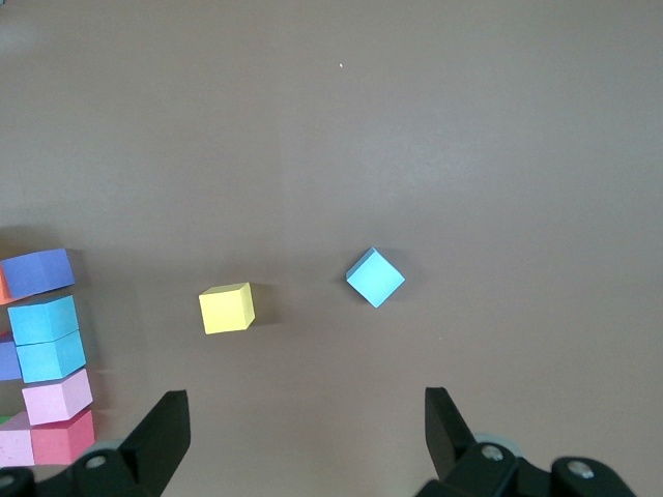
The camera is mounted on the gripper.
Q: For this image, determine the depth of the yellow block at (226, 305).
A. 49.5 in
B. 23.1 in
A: B.
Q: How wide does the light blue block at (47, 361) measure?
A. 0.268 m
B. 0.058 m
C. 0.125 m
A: B.
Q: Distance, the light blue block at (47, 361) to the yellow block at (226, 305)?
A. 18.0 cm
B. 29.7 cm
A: B.
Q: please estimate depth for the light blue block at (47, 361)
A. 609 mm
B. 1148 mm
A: A.
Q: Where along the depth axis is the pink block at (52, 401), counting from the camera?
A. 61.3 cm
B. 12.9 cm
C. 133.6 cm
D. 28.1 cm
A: A.
